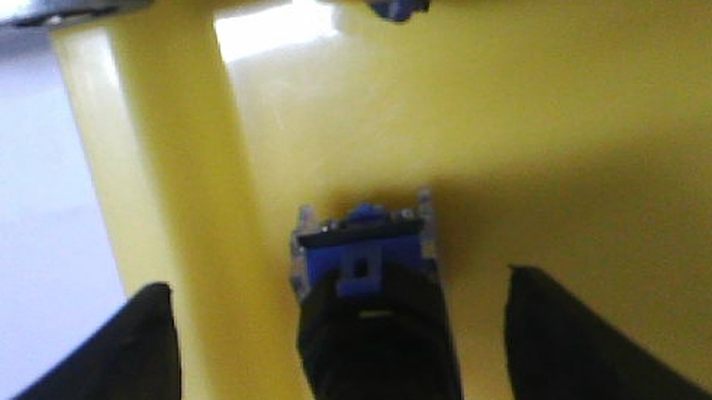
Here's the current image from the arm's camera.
> Along the gripper frame's vertical axis, how far is the yellow tray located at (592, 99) from where the gripper points?
Up by 2.1 cm.
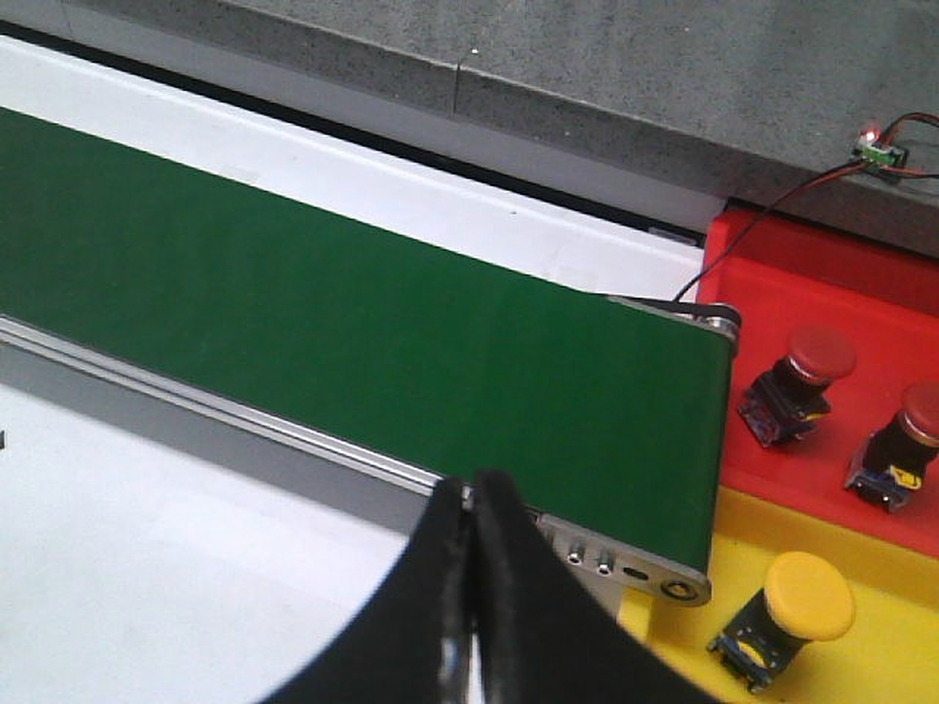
> Along the gripper frame's vertical axis, how far is the yellow button from where the gripper points?
Down by 14.2 cm.
